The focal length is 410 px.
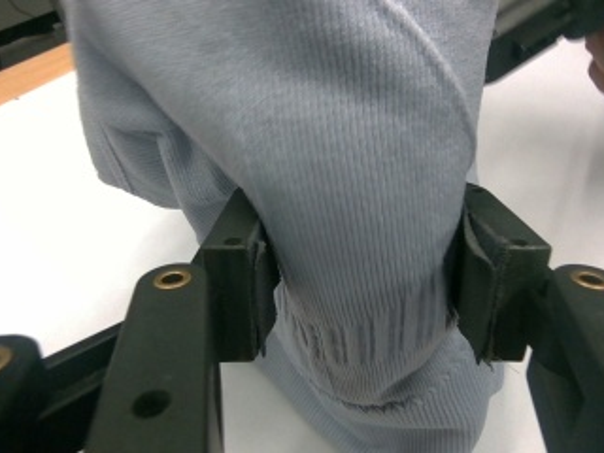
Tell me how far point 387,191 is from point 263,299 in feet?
0.109

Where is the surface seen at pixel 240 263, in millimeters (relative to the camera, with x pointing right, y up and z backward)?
(-11, -7, -79)

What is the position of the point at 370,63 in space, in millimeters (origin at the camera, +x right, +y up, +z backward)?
(12, 28, -70)

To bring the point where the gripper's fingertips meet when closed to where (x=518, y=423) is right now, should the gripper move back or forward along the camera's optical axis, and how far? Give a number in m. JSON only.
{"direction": "forward", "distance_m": 0.044}

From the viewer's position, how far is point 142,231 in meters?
0.232

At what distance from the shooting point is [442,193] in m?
0.081

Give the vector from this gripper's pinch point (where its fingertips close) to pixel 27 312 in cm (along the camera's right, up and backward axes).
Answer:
(-14.7, -3.9, -9.0)

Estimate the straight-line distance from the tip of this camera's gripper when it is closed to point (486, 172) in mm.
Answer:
176

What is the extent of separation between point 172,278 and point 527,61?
0.554ft

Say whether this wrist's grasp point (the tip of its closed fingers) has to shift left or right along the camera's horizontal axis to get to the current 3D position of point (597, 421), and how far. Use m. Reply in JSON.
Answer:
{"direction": "right", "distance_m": 0.021}

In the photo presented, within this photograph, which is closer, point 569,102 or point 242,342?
point 242,342

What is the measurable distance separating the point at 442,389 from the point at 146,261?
165 mm

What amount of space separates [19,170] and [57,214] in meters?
0.056

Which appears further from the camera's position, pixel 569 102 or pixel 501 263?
pixel 569 102

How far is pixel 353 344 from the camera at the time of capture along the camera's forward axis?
9.5cm

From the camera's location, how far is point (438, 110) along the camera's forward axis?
0.075 meters

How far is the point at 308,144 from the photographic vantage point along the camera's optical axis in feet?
0.247

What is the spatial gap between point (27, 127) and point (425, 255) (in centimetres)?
32.0

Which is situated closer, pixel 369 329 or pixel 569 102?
pixel 369 329

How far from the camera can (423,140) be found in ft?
0.249

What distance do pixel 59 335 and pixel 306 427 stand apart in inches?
4.71

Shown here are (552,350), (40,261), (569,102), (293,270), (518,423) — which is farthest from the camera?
(569,102)

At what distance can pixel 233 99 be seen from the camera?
7.9 centimetres

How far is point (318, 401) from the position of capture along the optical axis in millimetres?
153

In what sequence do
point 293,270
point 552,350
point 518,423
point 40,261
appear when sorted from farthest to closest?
1. point 40,261
2. point 518,423
3. point 293,270
4. point 552,350

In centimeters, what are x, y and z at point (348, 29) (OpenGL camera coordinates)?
(0.8, 3.4, -7.0)

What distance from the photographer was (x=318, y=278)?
88 millimetres
